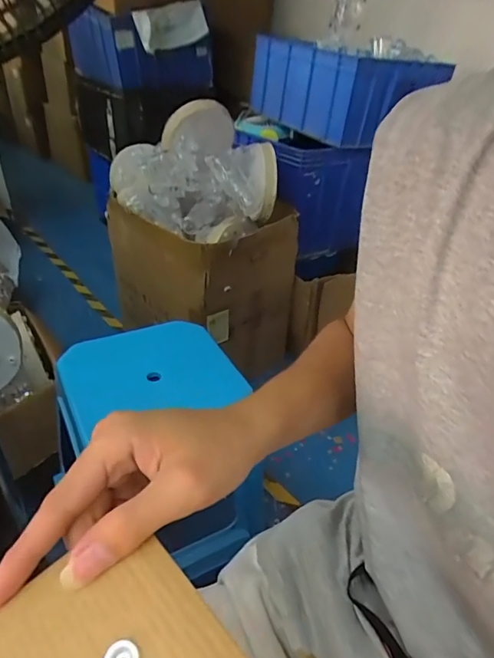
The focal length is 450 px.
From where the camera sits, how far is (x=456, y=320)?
22.2 centimetres

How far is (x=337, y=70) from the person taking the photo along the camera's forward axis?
1153 mm

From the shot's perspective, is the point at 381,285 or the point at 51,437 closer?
the point at 381,285

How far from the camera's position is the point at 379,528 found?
326 mm

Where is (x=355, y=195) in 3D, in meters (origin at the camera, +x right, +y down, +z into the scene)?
(0.340, -0.419, 1.399)

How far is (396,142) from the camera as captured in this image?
246mm

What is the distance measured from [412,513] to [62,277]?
2031 millimetres

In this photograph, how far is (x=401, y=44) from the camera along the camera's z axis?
1203mm

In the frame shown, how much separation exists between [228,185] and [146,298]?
1.515 ft

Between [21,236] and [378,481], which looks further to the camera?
[21,236]

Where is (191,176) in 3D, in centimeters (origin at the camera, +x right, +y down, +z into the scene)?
(-15.1, -41.5, 121.2)

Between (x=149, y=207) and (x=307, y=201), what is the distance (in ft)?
1.576

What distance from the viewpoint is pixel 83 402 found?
72.8 centimetres

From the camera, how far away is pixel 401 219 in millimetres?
251

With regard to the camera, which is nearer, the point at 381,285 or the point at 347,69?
the point at 381,285

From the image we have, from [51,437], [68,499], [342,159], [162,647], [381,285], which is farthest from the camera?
[342,159]

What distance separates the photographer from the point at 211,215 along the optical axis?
1258 millimetres

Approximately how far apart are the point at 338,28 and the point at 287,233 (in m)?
0.637

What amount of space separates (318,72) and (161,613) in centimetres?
132.0

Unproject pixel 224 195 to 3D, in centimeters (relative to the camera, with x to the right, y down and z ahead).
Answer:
(-6.2, -37.0, 123.4)

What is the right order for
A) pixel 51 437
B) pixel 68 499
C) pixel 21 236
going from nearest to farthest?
pixel 68 499 < pixel 51 437 < pixel 21 236

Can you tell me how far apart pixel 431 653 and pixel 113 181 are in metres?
1.333

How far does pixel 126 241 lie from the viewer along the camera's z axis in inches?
52.98
